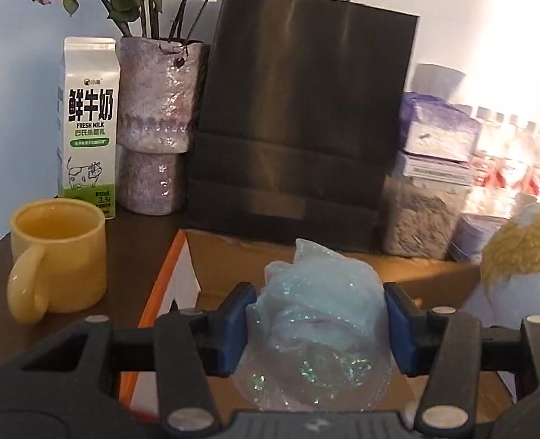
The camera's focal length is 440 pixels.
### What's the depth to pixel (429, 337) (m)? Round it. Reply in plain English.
0.10 metres from the camera.

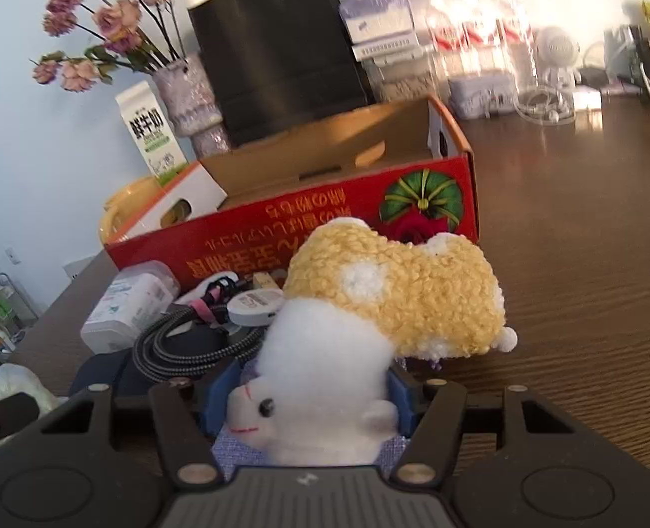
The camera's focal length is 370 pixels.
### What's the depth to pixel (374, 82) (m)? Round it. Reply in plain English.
0.54 metres from the camera.

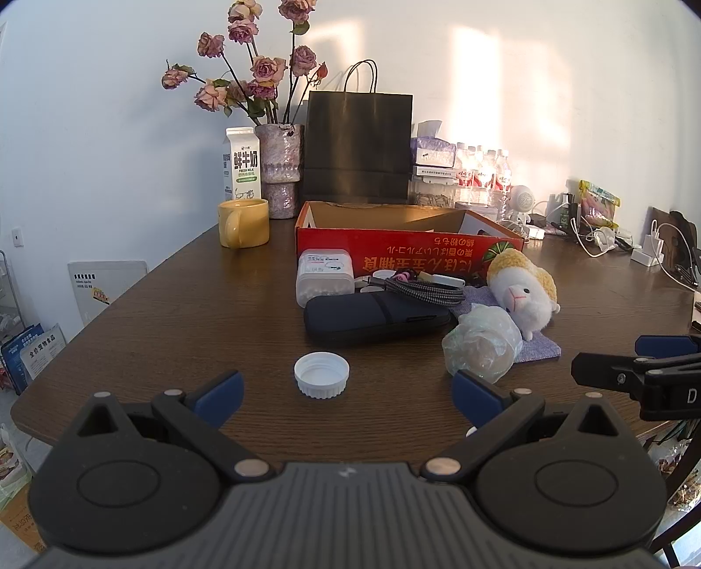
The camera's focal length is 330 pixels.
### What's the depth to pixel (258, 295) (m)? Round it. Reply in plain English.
0.39 metres from the camera.

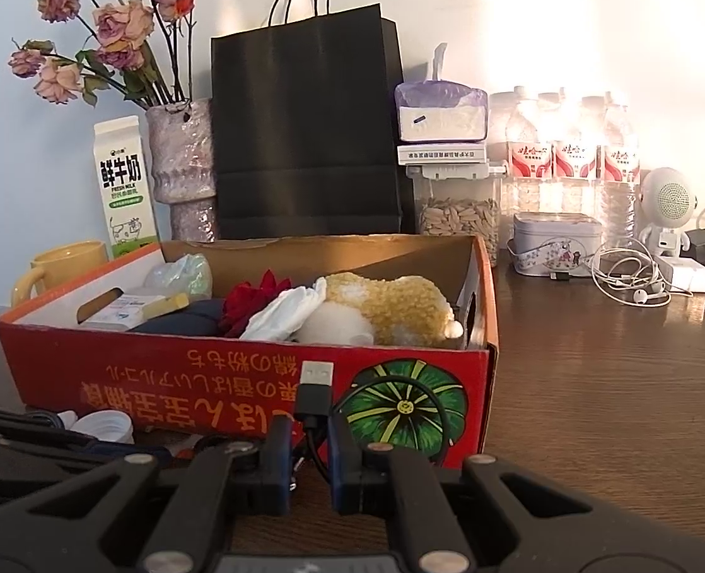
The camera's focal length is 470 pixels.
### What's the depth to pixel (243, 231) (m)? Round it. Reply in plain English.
0.63 metres from the camera.

